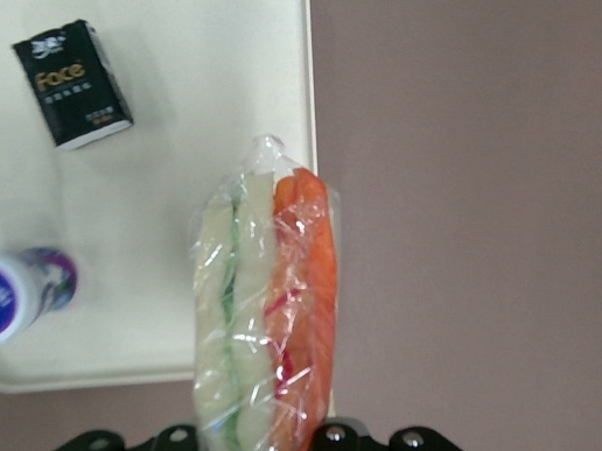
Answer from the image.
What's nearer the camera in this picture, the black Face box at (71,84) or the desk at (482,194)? The black Face box
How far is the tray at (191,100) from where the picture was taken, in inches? About 13.5 in
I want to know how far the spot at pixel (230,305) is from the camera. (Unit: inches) About 4.9 in
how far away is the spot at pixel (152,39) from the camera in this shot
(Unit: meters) About 0.339 m
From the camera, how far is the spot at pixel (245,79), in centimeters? About 34.7 cm
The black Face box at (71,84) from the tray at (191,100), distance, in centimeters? About 8.2 cm
